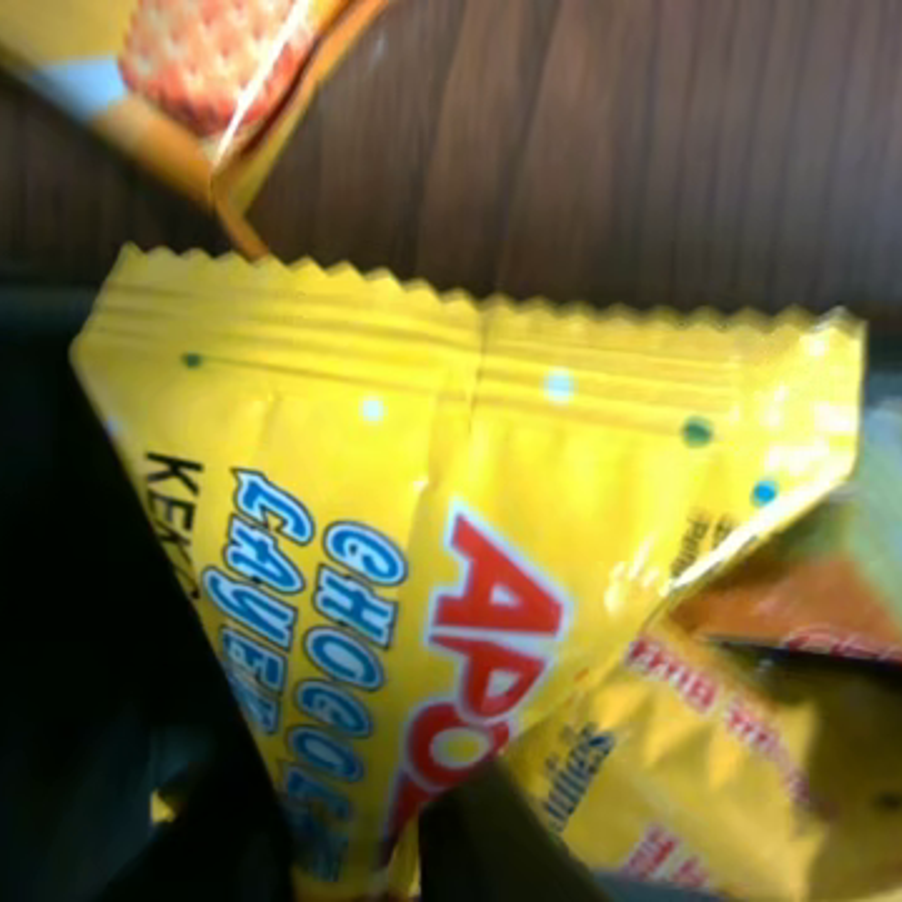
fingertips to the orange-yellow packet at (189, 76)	left: 0.023m; up: 0.070m; forward: 0.059m
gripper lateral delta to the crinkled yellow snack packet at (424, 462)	right: 0.006m
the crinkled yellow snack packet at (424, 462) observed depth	0.060m
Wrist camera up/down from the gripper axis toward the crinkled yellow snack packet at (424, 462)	up
